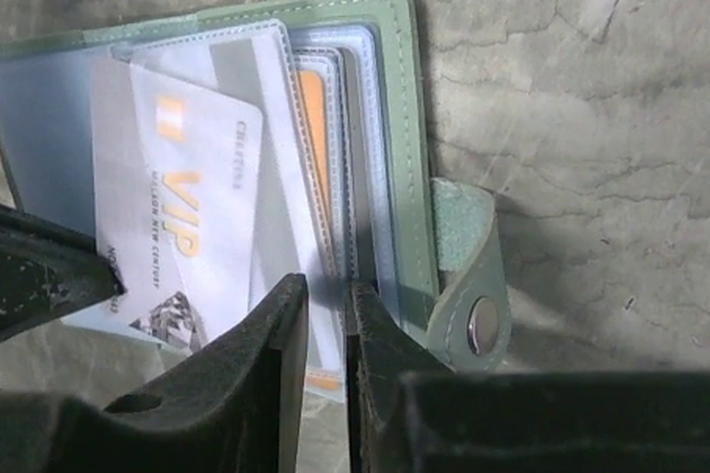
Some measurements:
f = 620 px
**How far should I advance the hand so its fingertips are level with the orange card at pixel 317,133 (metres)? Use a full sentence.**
To be level with the orange card at pixel 317,133, the gripper must still advance 0.020 m.

